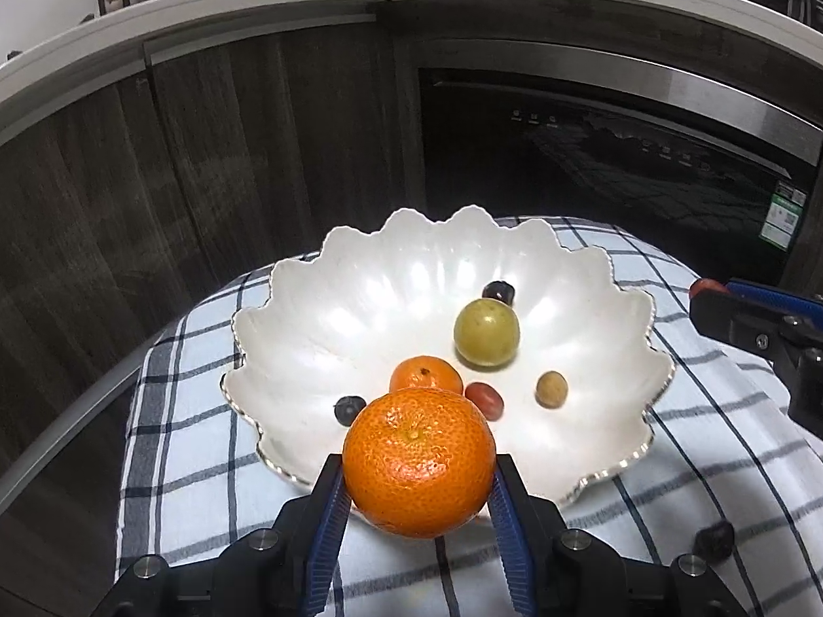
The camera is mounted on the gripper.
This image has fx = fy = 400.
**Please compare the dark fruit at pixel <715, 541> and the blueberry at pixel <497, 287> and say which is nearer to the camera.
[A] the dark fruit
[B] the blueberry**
A

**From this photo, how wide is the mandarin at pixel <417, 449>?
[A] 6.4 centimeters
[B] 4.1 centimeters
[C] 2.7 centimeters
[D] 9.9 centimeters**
B

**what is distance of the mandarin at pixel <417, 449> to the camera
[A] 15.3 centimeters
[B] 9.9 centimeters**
B

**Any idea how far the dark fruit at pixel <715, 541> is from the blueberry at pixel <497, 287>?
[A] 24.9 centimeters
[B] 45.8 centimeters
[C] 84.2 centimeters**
A

